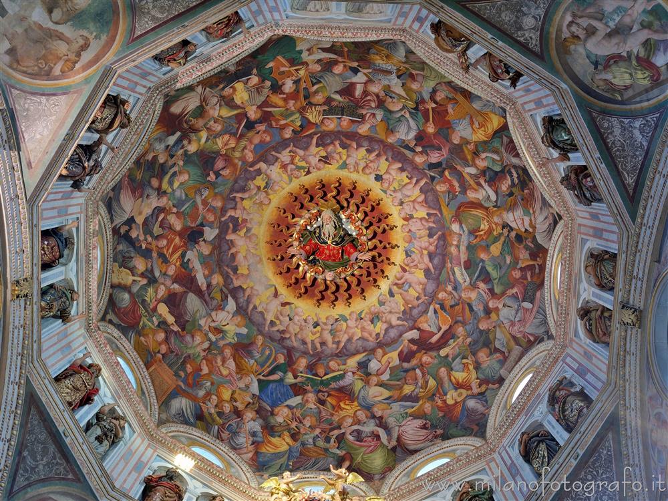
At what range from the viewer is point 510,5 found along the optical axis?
13.6 metres

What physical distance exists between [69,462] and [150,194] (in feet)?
26.2

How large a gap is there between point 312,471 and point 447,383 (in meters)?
4.84

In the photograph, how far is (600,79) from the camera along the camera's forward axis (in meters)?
13.6

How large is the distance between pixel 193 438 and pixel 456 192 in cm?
1072

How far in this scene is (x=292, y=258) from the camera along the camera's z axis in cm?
2284

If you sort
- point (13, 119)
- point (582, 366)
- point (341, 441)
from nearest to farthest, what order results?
1. point (13, 119)
2. point (582, 366)
3. point (341, 441)

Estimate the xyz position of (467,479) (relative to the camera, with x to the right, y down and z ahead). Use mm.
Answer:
(3468, 5953, 18062)

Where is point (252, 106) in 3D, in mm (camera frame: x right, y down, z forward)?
(-2379, -4219, 20344)

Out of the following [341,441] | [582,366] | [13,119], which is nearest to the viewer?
[13,119]

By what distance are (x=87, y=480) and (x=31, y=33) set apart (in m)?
9.51

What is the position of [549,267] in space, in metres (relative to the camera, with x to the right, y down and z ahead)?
(5.89, 0.47, 18.97)

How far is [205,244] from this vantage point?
22.0m

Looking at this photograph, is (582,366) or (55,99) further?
(582,366)

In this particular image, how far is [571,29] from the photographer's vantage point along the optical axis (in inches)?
529

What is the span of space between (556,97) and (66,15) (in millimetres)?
9814

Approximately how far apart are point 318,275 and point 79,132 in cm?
1038

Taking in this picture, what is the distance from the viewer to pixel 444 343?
71.3 feet

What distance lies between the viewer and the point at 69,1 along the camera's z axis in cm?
1304

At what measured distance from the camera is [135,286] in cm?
2022

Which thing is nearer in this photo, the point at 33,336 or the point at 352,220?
the point at 33,336

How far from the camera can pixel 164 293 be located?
21.1 meters

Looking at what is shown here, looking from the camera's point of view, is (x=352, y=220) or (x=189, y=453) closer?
(x=189, y=453)
